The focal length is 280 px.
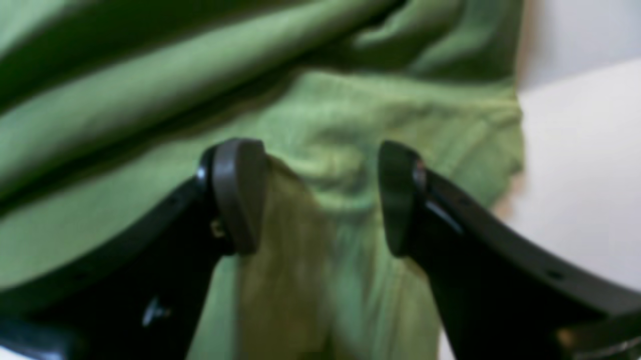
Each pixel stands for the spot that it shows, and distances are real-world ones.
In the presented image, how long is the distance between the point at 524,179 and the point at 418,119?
62 millimetres

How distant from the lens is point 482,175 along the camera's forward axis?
0.115 m

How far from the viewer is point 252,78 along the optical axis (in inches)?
4.73

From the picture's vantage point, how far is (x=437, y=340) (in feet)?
0.351

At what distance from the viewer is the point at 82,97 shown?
0.362 feet

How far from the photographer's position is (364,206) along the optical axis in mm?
114

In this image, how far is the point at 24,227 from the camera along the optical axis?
11.5 centimetres

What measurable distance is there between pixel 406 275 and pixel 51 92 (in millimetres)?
164

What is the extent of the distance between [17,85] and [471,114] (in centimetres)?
19.0

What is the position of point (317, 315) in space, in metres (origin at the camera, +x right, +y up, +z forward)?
(-0.002, -0.055, 0.111)

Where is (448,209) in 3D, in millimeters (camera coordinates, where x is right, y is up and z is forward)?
(34, -8, 74)

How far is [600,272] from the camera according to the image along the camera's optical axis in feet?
0.414

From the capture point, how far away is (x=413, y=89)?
12.0 centimetres

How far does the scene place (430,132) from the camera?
0.117m

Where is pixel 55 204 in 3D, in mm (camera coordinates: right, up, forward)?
(-114, -11, 117)

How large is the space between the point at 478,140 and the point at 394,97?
4.0cm

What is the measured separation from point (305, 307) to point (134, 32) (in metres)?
0.133

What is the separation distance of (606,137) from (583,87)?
0.092ft
